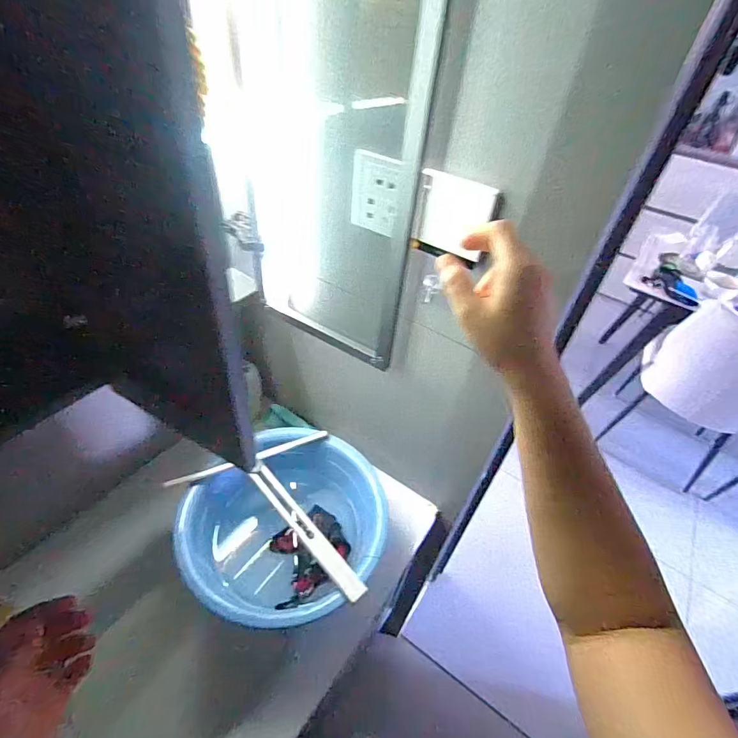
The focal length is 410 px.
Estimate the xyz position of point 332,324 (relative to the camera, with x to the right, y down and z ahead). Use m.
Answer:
(-0.056, -0.069, 0.641)

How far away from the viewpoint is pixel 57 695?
12.78 inches

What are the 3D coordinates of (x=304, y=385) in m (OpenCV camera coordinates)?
(-0.132, 0.035, 0.845)

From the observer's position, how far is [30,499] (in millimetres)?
688

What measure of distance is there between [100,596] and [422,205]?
0.841 meters

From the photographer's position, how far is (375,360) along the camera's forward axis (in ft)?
1.986

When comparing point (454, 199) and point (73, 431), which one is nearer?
point (454, 199)

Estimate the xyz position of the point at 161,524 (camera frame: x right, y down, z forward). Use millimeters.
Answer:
(-404, 302, 795)

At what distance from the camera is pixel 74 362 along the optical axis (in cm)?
50.5

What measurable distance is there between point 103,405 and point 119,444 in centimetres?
7.9

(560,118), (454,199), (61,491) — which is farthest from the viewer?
(61,491)

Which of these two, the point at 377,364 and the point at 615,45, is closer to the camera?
the point at 615,45

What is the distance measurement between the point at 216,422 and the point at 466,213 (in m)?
0.499

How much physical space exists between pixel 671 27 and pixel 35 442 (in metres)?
0.954

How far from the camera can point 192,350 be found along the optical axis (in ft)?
2.068

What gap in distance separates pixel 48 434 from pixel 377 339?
0.599 m

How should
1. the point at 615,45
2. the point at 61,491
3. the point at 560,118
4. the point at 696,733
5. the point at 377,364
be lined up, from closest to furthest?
1. the point at 696,733
2. the point at 615,45
3. the point at 560,118
4. the point at 377,364
5. the point at 61,491

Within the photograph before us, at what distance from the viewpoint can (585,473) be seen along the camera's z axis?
12.50 inches

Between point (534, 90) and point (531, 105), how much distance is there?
0.011 metres

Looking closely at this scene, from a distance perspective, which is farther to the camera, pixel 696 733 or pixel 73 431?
pixel 73 431

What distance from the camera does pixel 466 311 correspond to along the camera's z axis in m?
0.320

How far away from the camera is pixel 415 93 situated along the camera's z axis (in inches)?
14.86

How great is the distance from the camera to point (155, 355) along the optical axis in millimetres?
593
